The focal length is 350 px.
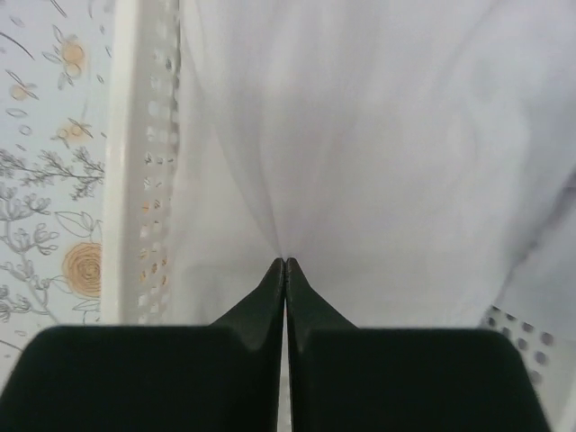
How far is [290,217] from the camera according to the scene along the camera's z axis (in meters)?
0.20

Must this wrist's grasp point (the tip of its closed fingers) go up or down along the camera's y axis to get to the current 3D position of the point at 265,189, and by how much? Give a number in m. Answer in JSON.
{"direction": "up", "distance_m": 0.036}

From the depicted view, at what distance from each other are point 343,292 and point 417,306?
4.6cm

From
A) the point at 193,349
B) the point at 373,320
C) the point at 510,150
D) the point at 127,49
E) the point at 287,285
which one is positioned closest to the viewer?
the point at 193,349

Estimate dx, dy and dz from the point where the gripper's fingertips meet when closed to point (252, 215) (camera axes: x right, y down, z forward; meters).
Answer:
(-0.019, -0.022, 0.056)

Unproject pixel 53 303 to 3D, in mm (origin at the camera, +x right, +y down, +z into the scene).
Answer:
(-161, 58, 240)

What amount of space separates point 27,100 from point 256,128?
150 millimetres

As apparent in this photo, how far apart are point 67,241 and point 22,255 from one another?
0.103 feet

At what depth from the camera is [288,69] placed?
0.19m

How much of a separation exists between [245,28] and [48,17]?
0.422 feet

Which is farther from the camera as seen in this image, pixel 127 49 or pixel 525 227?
pixel 525 227

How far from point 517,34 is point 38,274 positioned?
321 millimetres

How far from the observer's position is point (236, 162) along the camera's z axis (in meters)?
0.20

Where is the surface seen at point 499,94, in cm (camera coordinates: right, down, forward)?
(11.2, -6.6, 18.6)

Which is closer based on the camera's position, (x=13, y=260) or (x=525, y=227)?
(x=525, y=227)

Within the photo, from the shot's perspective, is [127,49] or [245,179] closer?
[127,49]

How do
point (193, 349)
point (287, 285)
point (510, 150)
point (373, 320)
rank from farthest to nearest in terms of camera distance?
point (373, 320) > point (510, 150) > point (287, 285) > point (193, 349)

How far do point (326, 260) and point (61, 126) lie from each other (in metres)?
0.19

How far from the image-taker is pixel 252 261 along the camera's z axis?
210 mm

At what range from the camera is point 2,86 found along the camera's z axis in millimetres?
216

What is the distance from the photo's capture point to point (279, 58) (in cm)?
18.6

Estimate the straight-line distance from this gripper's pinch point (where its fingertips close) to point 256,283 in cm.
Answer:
6.8

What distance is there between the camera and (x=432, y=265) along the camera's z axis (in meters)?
0.21

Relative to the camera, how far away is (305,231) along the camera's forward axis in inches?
8.03

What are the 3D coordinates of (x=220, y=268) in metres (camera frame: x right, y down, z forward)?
(-0.041, 0.029, 0.211)

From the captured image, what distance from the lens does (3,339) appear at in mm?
242

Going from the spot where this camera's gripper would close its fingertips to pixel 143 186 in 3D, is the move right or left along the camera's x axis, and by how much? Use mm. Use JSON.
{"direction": "left", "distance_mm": 65}
